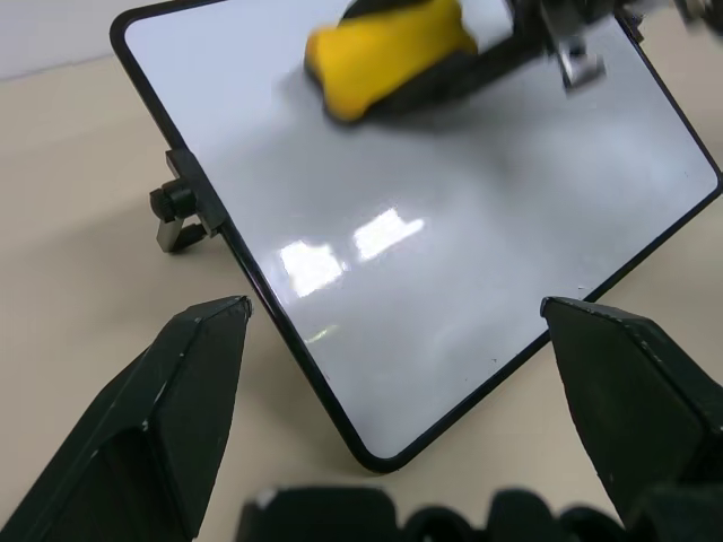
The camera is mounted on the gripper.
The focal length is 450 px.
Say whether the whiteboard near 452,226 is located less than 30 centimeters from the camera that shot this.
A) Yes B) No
A) Yes
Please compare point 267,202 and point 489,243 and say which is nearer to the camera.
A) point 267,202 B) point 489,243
A) point 267,202
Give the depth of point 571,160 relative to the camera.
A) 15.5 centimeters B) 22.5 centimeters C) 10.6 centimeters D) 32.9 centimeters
B) 22.5 centimeters
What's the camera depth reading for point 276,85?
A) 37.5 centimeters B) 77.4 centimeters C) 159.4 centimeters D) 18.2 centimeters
D) 18.2 centimeters
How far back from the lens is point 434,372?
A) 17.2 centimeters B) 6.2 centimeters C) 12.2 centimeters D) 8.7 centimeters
A) 17.2 centimeters
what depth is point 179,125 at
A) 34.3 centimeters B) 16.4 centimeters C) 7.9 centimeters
B) 16.4 centimeters
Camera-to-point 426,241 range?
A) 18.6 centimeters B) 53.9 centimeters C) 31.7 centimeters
A) 18.6 centimeters
